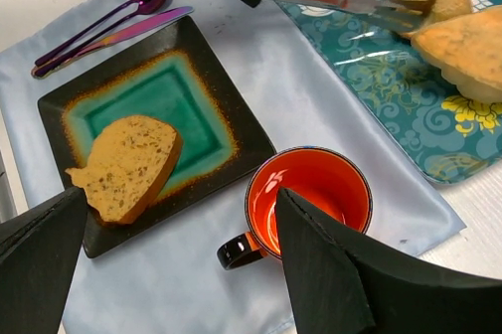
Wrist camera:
Q: Work out how far the gripper fingertips are from the bread at column 135, row 152. In cm, please.
A: 24.6 centimeters from the fingertips.
Q: Which do the jaws come closer to, the teal patterned tray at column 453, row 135 or the orange mug?
A: The orange mug is nearest.
Q: Quick one: lateral offset from the jaws to the pale blue cloth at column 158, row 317? In cm, please.
A: That's 2.9 centimeters to the left.
Q: How far must the end effector move forward until its tips are level with the pale blue cloth? In cm, please.
A: I'd say 2.7 centimeters.
